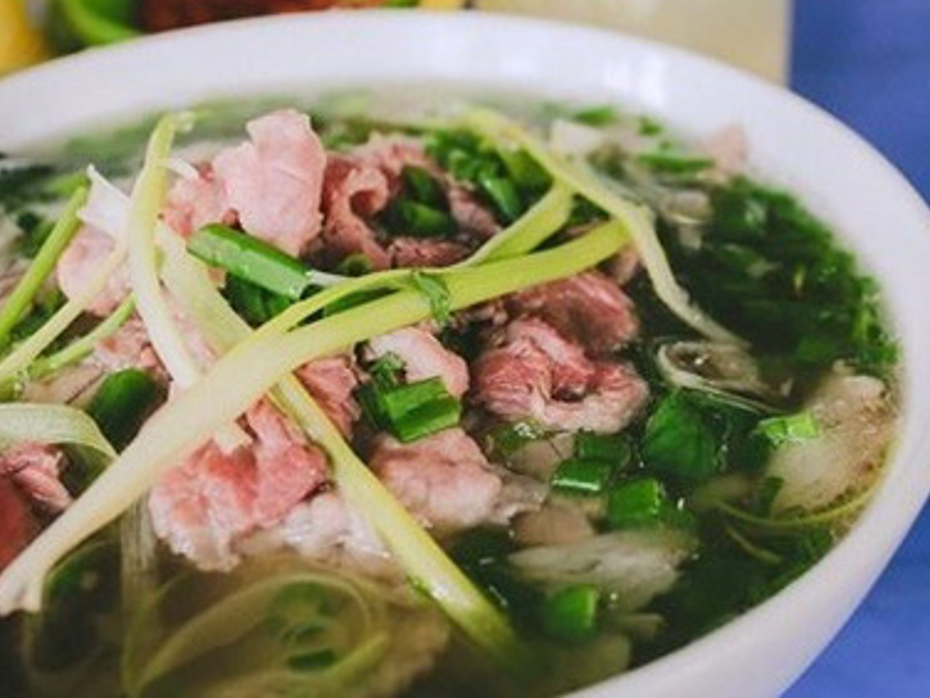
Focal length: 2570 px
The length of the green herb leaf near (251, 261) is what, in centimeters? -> Approximately 2.1 cm
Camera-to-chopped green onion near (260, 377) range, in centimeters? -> Approximately 40.8 cm
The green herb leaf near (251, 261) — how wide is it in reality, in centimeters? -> Approximately 0.7 cm
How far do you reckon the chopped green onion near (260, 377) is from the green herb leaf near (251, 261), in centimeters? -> Approximately 2.9 cm
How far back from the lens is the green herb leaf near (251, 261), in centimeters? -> Approximately 42.9 cm
